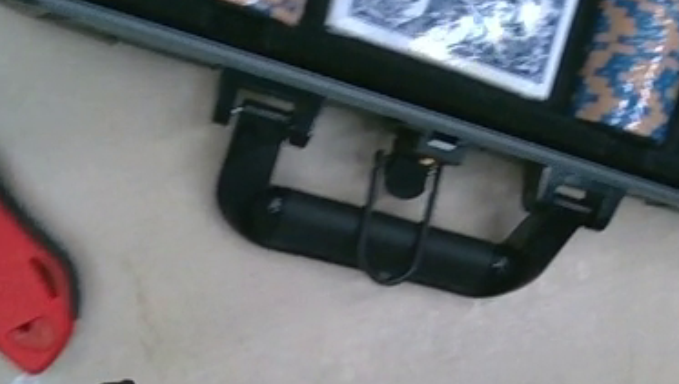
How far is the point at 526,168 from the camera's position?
11.90 inches

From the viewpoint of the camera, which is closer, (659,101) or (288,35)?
(288,35)

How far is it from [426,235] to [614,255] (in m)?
0.10

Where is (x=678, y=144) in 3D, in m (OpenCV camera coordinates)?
(0.144, -0.020, 0.329)

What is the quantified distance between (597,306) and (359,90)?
0.17m

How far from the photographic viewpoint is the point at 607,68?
0.30 m

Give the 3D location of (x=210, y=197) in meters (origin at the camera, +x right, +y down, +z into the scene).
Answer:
(-0.049, 0.003, 0.307)

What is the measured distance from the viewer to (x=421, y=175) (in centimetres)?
29.8

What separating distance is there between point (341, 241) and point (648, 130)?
0.12m

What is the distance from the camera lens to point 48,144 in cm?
29.2

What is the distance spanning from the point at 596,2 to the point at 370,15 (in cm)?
9.2

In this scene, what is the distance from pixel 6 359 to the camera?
27.7cm

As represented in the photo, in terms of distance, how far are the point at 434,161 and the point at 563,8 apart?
81 mm

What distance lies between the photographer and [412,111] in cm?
26.7

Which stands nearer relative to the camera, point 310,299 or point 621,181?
point 621,181

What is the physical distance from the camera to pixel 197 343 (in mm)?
311

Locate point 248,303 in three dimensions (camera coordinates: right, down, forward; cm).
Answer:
(-3.6, 4.5, 31.4)

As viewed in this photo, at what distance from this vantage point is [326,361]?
1.063ft

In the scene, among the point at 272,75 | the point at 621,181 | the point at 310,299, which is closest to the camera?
the point at 272,75

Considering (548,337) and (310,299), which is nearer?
(310,299)

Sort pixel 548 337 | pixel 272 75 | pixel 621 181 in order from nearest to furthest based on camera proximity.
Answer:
pixel 272 75 < pixel 621 181 < pixel 548 337

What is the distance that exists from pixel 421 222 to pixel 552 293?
0.271 feet

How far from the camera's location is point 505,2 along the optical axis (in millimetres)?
298
